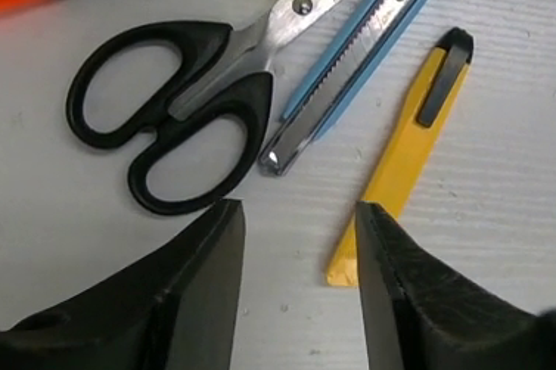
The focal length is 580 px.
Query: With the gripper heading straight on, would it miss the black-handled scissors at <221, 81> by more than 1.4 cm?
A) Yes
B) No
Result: A
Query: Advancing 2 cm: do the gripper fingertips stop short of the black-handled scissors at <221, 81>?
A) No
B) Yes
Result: B
